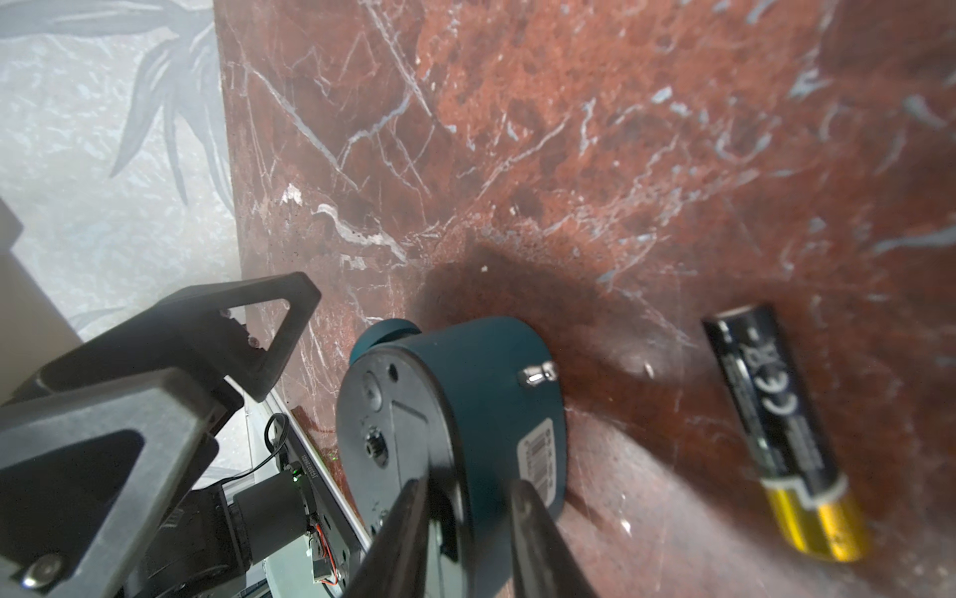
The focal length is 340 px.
Along the tool's pointing axis, how far past the tip is the barcode label at (538, 455)? (Unit: centimetres) -> approx. 1.2 centimeters
Is the barcode label at (538, 455) on the gripper's right or left side? -> right
